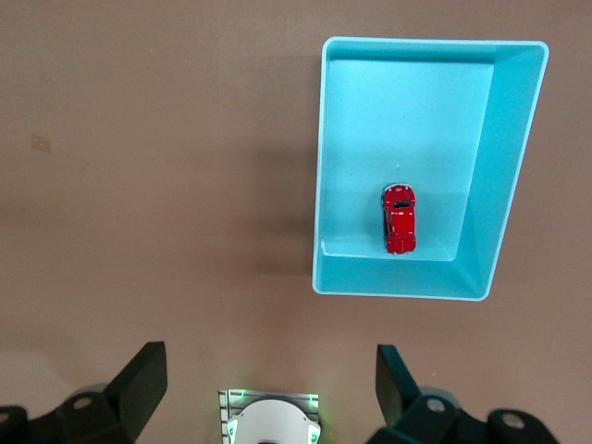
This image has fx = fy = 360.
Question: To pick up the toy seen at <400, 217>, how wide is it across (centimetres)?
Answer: 4.5 centimetres

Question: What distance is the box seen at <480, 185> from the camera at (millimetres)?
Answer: 506 millimetres

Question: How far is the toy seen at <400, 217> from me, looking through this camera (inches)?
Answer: 20.4 inches

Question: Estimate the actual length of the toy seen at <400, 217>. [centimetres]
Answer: 10.6 centimetres

